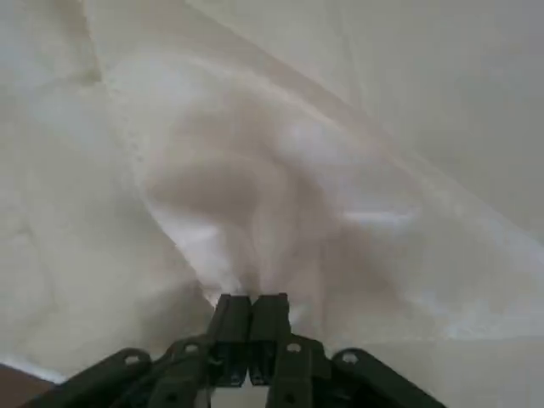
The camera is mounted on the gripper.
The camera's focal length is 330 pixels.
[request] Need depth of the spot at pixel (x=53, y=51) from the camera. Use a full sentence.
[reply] Seen from the camera, the spot at pixel (x=53, y=51) lies at a depth of 171 mm.
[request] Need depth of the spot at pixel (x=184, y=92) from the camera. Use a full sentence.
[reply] Seen from the camera, the spot at pixel (x=184, y=92) lies at a depth of 172 mm.
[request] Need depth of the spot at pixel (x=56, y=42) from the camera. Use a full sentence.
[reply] Seen from the camera, the spot at pixel (x=56, y=42) lies at a depth of 170 mm.
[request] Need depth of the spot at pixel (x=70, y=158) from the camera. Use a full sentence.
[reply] Seen from the camera, the spot at pixel (x=70, y=158) lies at a depth of 181 mm.
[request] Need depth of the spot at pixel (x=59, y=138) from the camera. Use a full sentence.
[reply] Seen from the camera, the spot at pixel (x=59, y=138) lies at a depth of 179 mm.
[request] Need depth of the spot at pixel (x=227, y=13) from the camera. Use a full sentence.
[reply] Seen from the camera, the spot at pixel (x=227, y=13) lies at a depth of 174 mm.
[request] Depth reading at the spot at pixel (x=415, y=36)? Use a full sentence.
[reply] The scene depth at the spot at pixel (x=415, y=36) is 183 mm.
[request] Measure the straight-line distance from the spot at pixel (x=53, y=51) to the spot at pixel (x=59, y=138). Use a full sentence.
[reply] The distance separating the spot at pixel (x=53, y=51) and the spot at pixel (x=59, y=138) is roughly 45 mm.
